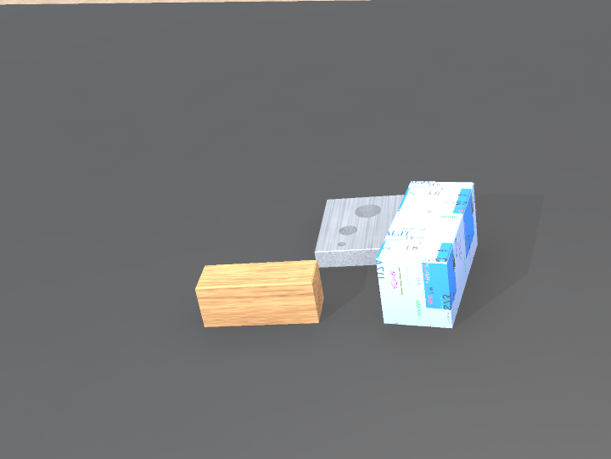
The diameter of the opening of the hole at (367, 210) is 19 millimeters.
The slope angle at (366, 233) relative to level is 0 deg.
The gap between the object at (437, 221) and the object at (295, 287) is 41 millimeters.
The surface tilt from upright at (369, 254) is 0 deg.
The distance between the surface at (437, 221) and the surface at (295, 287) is 96 millimeters.
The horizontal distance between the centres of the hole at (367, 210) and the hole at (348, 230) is 28 millimeters.
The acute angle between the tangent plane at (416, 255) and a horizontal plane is 3 deg.
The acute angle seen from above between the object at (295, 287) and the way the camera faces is 77 deg.
